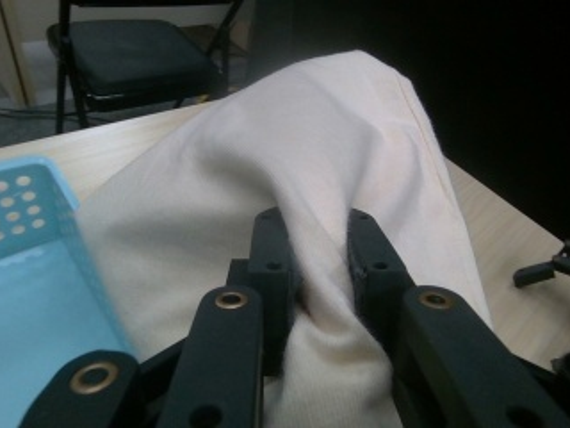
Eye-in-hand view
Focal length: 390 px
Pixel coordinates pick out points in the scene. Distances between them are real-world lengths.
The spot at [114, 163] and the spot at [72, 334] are 202 mm apart.
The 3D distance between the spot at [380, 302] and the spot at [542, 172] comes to 1072 mm.
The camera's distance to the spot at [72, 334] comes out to 284 mm.
